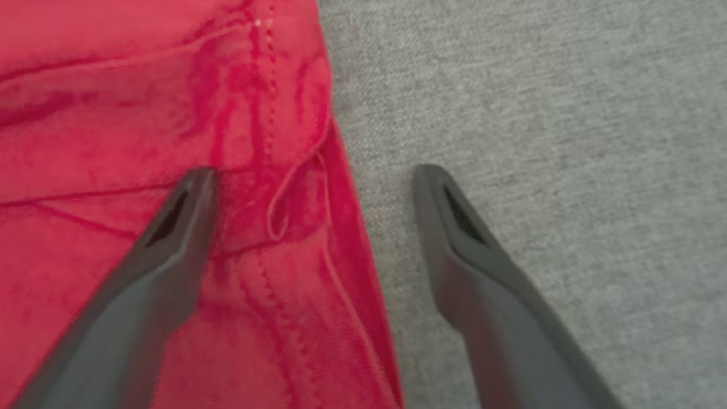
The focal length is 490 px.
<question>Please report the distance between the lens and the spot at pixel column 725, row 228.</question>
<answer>~10.7 cm</answer>
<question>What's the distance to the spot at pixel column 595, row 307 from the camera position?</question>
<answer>~10.2 cm</answer>
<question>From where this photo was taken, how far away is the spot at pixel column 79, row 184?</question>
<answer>~9.3 cm</answer>
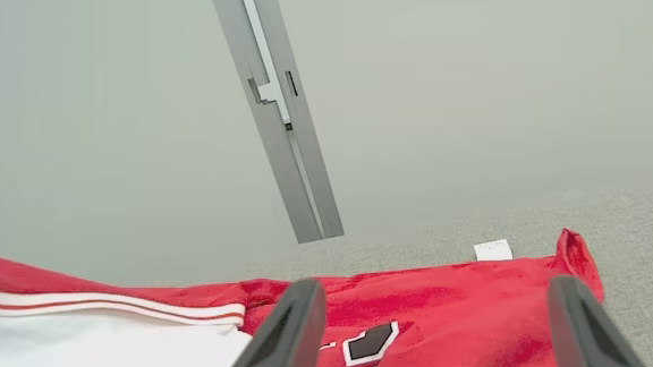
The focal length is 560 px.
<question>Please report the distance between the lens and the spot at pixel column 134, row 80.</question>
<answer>~86.1 cm</answer>
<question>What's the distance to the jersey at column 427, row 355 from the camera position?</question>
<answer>~24.5 cm</answer>
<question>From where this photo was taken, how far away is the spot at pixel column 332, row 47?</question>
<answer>~80.9 cm</answer>
